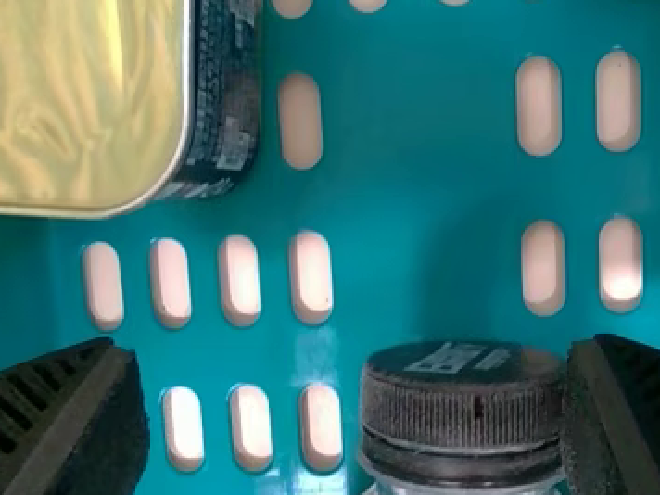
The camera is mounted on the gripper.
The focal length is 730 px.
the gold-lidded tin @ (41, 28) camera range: 134 millimetres
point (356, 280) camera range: 178 millimetres
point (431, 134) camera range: 172 millimetres
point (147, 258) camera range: 187 millimetres
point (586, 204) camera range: 167 millimetres
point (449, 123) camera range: 172 millimetres
